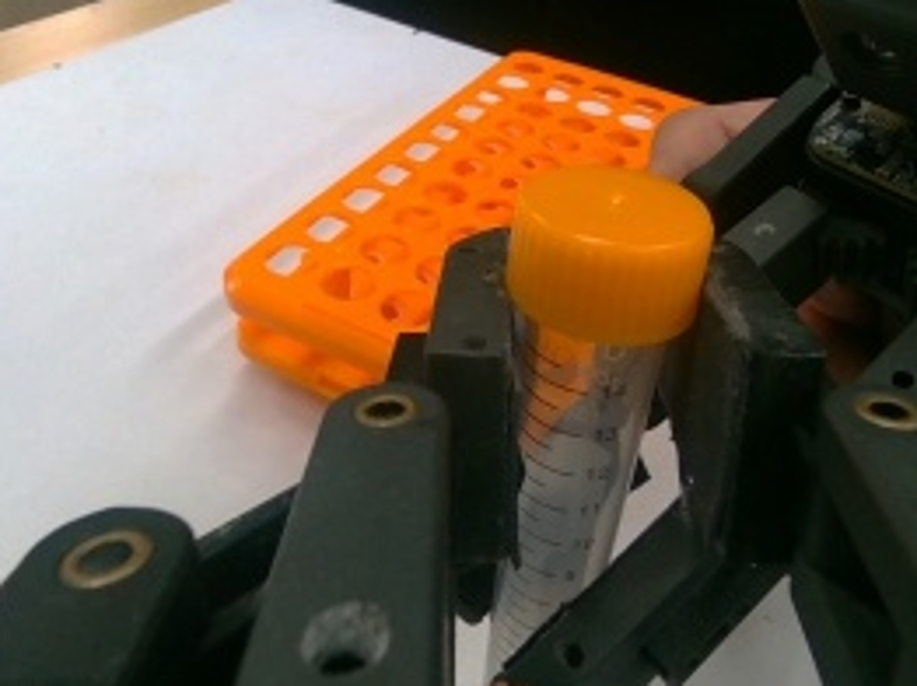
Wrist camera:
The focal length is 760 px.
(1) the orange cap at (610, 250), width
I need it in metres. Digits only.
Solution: 0.023
